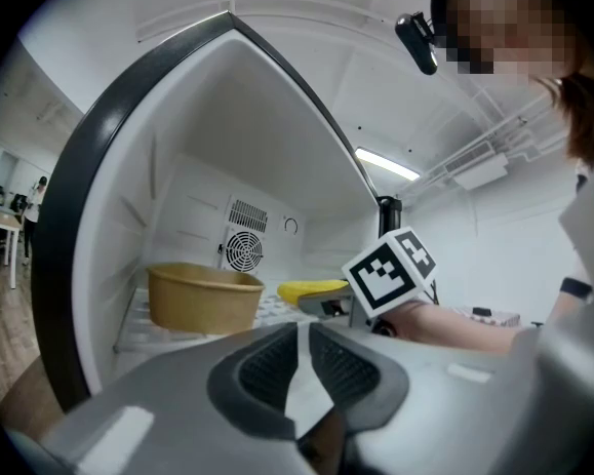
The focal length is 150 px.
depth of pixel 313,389 Around 8.5 inches.
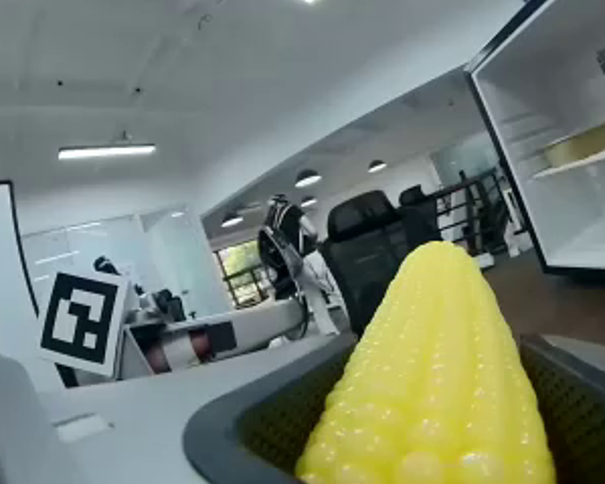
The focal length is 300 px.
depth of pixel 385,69 Around 118.2 inches.
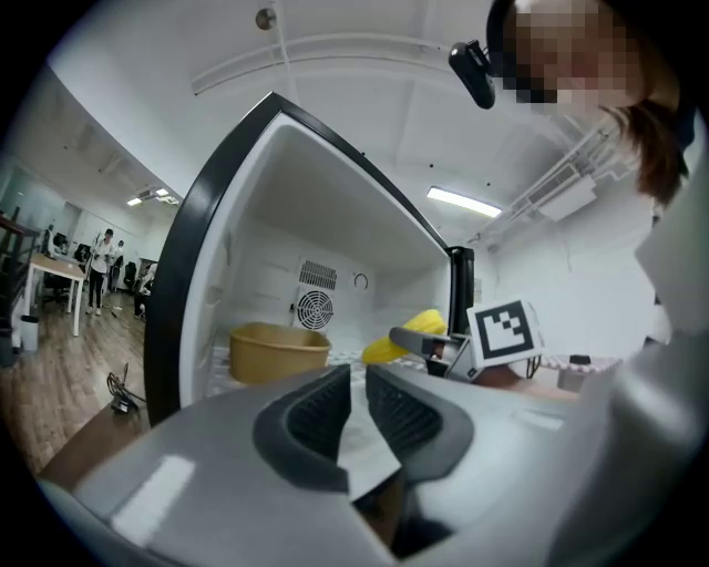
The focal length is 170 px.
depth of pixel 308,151 Around 5.3 inches.
